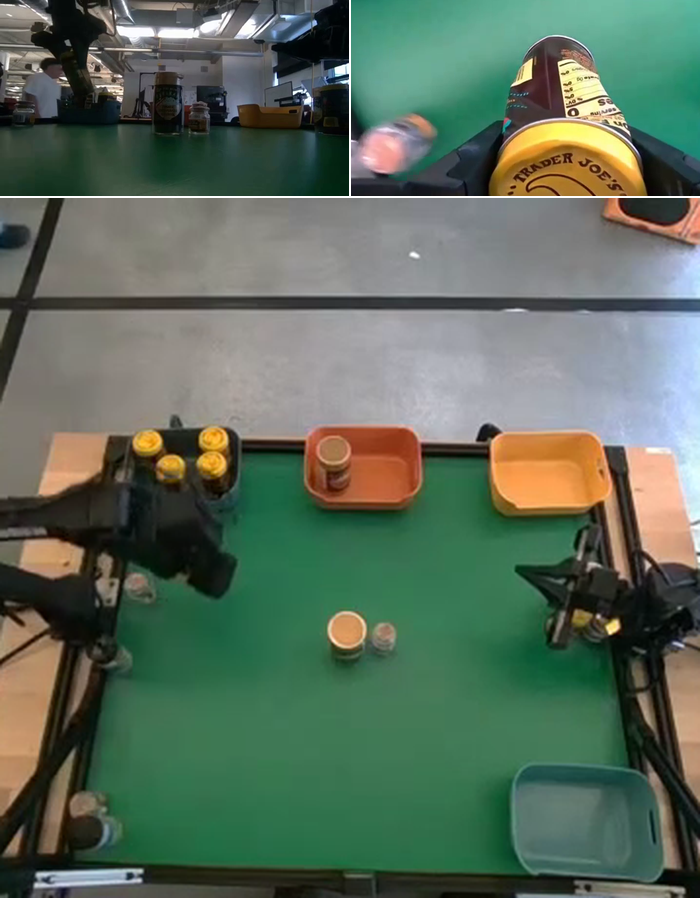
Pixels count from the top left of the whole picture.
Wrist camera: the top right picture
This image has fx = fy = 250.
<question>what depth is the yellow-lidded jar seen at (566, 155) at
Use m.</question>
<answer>0.075</answer>
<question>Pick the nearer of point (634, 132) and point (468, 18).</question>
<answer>point (634, 132)</answer>
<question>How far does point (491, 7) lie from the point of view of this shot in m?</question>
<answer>0.241</answer>
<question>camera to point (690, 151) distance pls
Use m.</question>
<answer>0.268</answer>
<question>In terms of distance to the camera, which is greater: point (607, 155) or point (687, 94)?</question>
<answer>point (687, 94)</answer>
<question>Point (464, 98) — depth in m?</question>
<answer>0.251</answer>
